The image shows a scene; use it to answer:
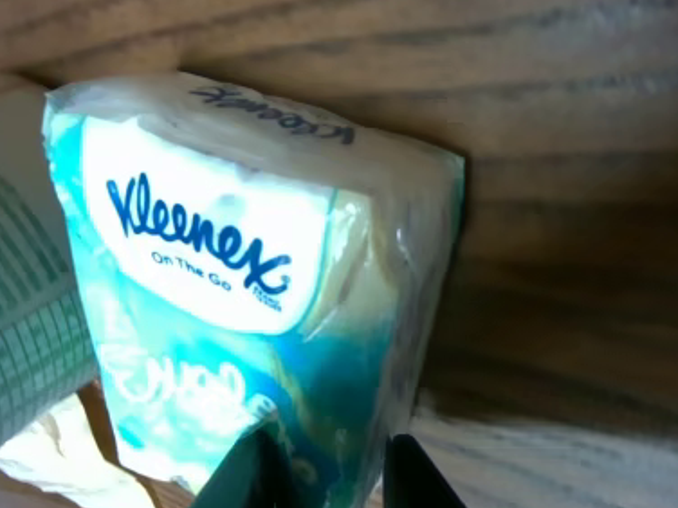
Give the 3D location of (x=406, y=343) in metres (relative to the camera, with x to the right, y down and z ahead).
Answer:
(0.009, 0.012, 0.080)

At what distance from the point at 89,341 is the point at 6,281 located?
2.0 cm

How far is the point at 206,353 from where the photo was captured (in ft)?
0.265

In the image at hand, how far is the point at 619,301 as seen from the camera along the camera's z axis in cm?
7.6

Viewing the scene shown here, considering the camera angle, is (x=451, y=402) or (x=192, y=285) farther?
(x=451, y=402)

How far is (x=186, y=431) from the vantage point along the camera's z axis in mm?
92

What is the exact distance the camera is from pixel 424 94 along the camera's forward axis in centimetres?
7.7

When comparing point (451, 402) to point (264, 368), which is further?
point (451, 402)

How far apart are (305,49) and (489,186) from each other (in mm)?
32

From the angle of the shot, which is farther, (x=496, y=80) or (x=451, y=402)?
(x=451, y=402)

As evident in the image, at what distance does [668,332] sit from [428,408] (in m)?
0.042

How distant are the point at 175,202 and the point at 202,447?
41mm

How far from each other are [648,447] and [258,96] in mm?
76

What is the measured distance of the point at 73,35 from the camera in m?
0.107

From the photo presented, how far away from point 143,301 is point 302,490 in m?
0.035

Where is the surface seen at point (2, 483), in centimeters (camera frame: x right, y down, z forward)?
(-15.0, 10.3, 26.2)

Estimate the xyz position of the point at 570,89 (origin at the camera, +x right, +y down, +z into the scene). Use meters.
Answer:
(0.027, -0.019, 0.067)

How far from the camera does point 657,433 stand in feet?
0.268

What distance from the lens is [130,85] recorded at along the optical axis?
8.1 centimetres

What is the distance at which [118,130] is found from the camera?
0.073m

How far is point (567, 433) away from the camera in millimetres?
90
